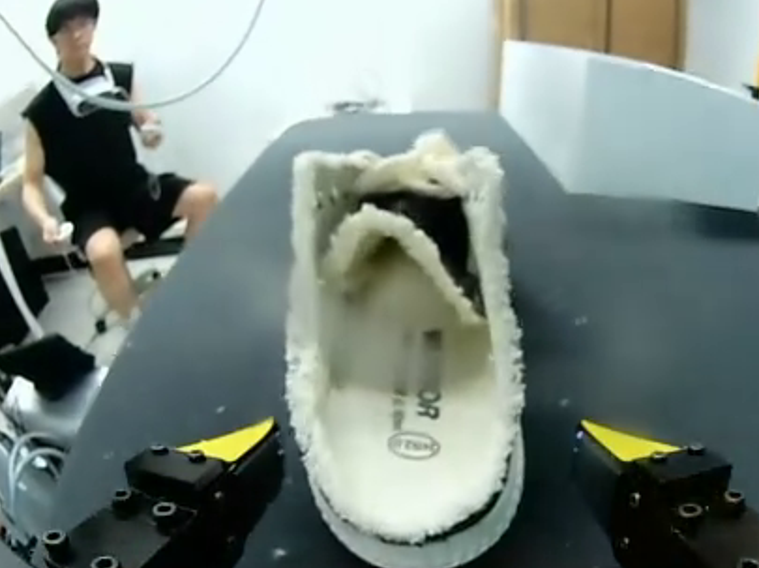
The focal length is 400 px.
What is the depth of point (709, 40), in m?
1.05
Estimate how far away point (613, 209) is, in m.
0.35
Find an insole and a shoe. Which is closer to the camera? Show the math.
Insole: pixel (413, 418), depth ≈ 13.9 cm
Shoe: pixel (403, 353), depth ≈ 16.6 cm
Depths: 13.9 < 16.6
Closer: insole
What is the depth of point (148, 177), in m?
1.09
